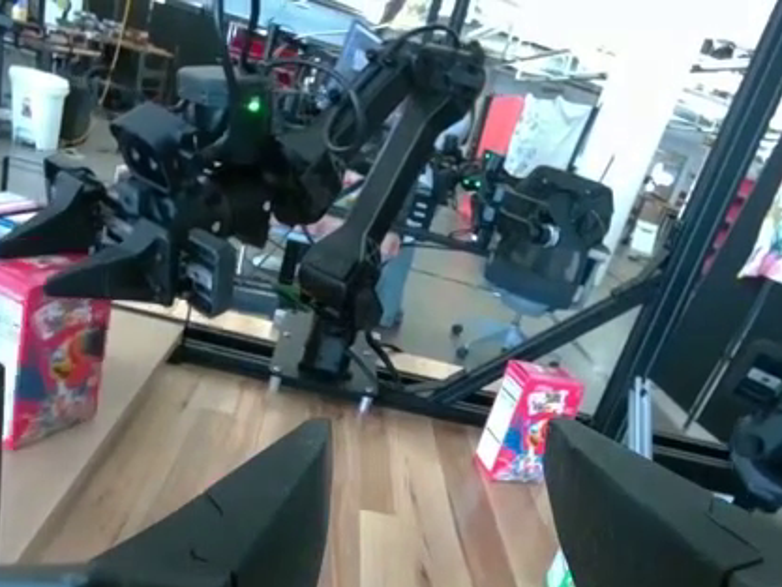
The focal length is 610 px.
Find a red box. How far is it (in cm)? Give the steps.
Location: (40, 334)
Endpoints: (42, 257), (42, 437)
Apparent span = 437 − 257 = 180 px
Actual span ≈ 12.7 cm
Depth = focal length × actual span ÷ apparent span = 610 × 12.7 ÷ 180 = 43.0 cm
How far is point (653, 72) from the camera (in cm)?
424.8
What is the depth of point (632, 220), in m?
4.57
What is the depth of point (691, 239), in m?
0.66
